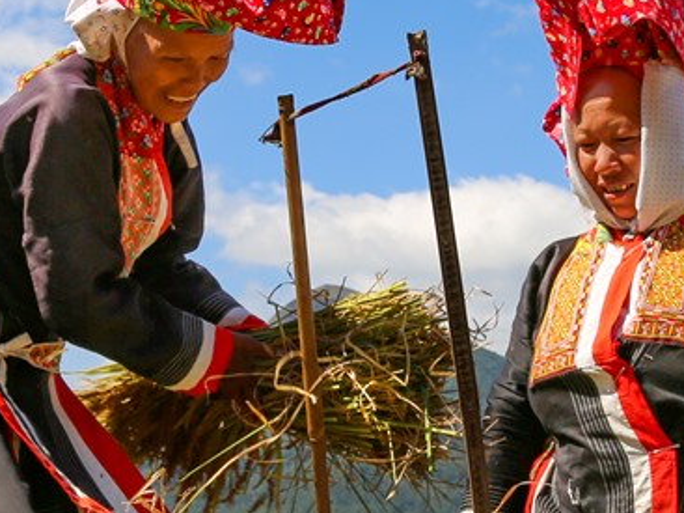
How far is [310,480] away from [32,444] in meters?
0.72

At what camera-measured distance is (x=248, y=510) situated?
3.51 m

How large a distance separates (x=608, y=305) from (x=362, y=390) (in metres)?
0.61

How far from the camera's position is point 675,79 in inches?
124

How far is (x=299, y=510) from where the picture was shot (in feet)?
12.7

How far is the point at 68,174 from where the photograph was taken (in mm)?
3371

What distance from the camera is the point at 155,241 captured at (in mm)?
3878

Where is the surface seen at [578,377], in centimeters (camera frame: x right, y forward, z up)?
(50, 317, -25)

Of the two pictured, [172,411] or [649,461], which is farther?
[172,411]

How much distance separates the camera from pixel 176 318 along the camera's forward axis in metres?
3.51

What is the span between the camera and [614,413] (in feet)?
10.2

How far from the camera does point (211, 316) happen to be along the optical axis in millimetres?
3857

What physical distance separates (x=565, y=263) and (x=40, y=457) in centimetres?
123

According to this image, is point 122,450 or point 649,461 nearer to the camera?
point 649,461

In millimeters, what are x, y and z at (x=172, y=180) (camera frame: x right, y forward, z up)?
(-427, 3837, 194)

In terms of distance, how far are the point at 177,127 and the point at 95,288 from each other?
588 mm

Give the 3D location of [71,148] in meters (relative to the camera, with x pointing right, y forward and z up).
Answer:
(-0.60, 3.38, 0.24)

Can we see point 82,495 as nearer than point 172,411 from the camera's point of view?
Yes

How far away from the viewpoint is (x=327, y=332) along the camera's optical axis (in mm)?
3693

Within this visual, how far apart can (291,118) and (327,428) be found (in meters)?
0.88

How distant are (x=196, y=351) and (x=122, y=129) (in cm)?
56
